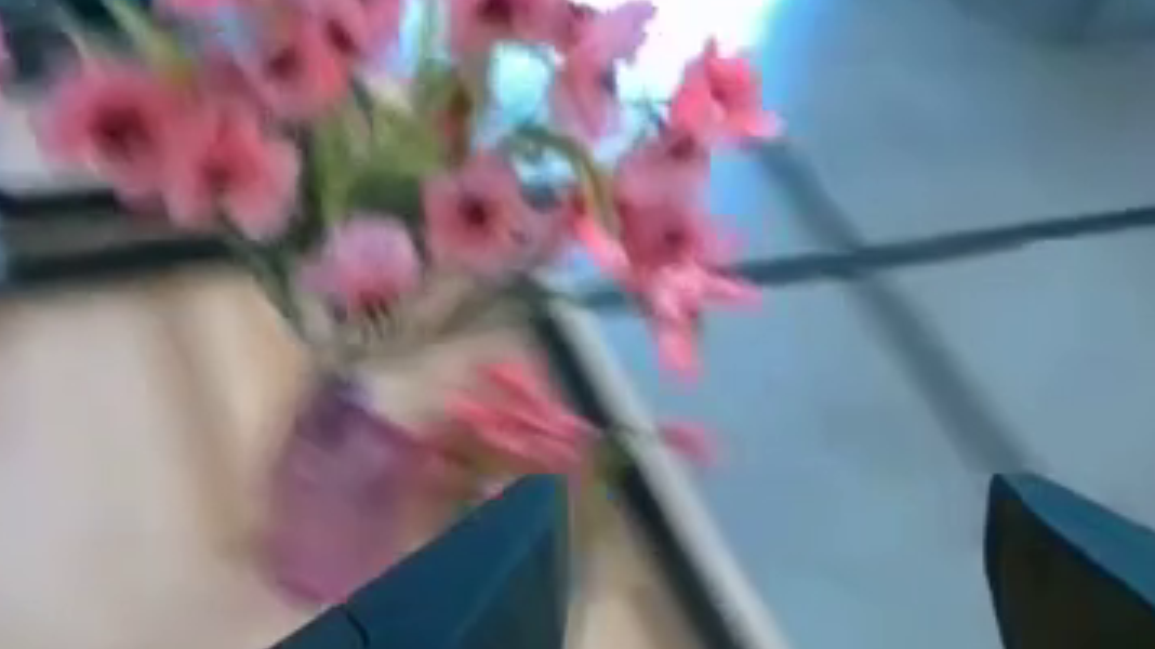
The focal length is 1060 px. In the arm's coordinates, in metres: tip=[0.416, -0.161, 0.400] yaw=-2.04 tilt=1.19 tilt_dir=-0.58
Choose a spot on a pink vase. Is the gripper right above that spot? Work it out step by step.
Pink vase: at (345, 475)
Going straight down, the gripper lands: below the picture
Gap right in the picture ≈ -0.091 m
Gap up in the picture ≈ 0.228 m
Picture right, in the arm's axes = (cos(yaw), sin(yaw)) = (cos(-2.04), sin(-2.04)) = (-0.452, -0.892)
Picture up, in the arm's axes = (-sin(yaw), cos(yaw)) = (0.892, -0.452)
Move = gap right · picture right + gap up · picture up = -0.091 · (-0.452, -0.892) + 0.228 · (0.892, -0.452) = (0.245, -0.022) m
Target = tip + move = (0.416, -0.161) + (0.245, -0.022) = (0.661, -0.183) m
Length of the move = √(0.245² + (-0.022)²) = 0.246 m
Lined up (within 0.02 m)? 0.246 ≥ 0.02, so no
